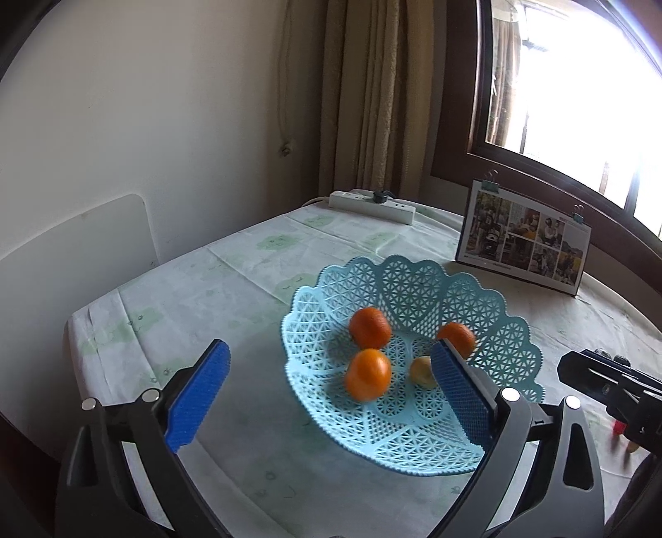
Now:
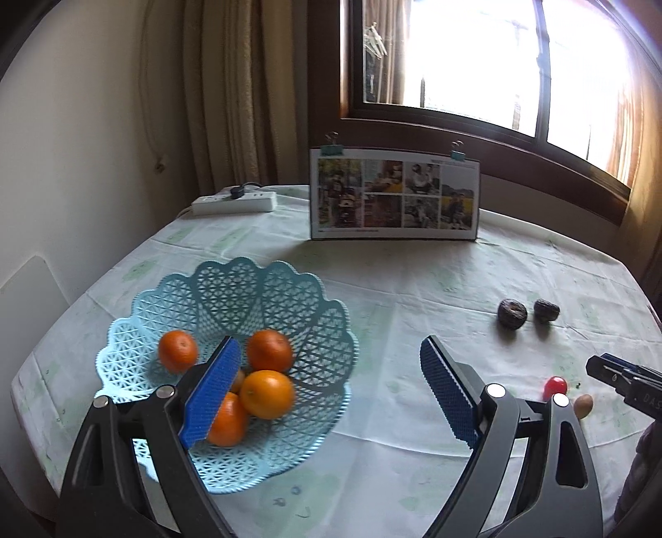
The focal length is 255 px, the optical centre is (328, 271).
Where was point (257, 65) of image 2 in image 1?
[399, 80]
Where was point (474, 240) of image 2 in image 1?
[574, 296]
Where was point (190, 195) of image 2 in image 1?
[306, 187]
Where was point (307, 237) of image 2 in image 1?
[452, 258]
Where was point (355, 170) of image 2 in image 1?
[504, 210]
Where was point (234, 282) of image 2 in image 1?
[418, 282]
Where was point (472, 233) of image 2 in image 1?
[574, 289]
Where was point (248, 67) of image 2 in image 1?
[393, 80]
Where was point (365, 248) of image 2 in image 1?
[500, 281]
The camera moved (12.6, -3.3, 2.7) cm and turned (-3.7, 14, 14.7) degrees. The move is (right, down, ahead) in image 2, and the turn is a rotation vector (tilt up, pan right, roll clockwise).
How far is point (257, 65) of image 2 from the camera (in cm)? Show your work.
Same point in image 1: (399, 80)
Lens distortion: too large to triangulate
Depth ~ 54.7 cm
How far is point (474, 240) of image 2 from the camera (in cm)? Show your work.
Same point in image 1: (574, 296)
Lens distortion: too large to triangulate
Depth ~ 40.2 cm
